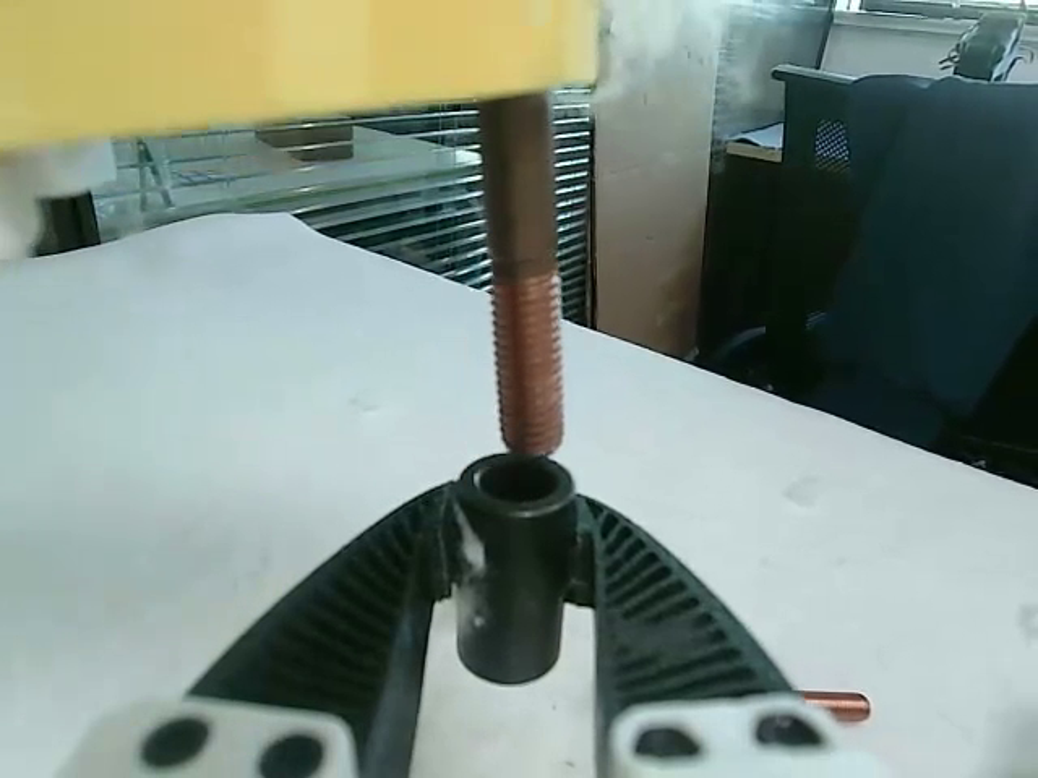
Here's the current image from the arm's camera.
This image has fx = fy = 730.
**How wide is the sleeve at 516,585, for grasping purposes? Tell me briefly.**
Measured across, the sleeve at 516,585 comes to 2.2 cm.

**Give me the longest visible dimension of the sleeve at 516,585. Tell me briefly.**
The true length of the sleeve at 516,585, not its pixel size, is 4.1 cm.

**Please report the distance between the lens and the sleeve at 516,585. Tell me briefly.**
The sleeve at 516,585 sits 12.1 cm from the camera.

